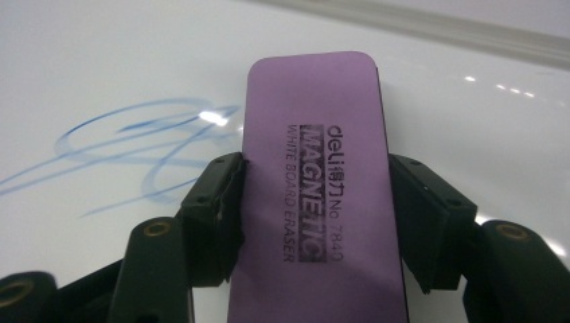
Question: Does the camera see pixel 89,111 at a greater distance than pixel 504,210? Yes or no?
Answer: Yes

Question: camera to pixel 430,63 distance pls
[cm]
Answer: About 14.1 cm

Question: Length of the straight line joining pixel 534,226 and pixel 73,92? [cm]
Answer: About 22.8 cm

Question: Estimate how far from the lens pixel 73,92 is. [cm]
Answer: About 16.3 cm

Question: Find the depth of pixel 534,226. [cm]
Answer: About 11.0 cm

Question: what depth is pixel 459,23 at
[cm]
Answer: About 14.7 cm

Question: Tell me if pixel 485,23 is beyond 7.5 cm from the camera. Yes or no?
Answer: Yes

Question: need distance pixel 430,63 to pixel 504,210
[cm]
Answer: About 7.3 cm

